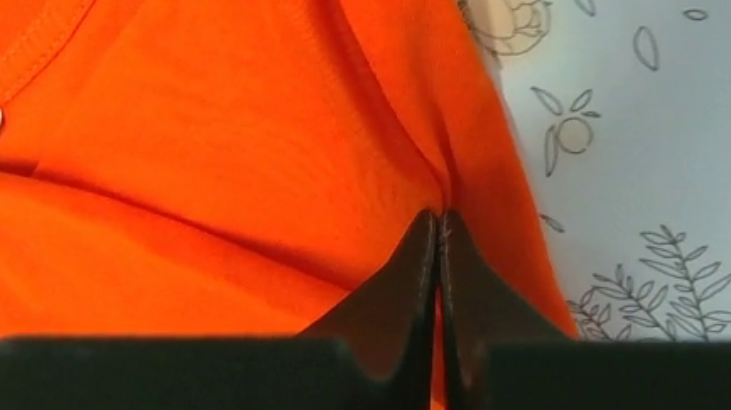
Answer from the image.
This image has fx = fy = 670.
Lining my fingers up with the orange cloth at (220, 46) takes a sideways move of 5 centimeters to the left.
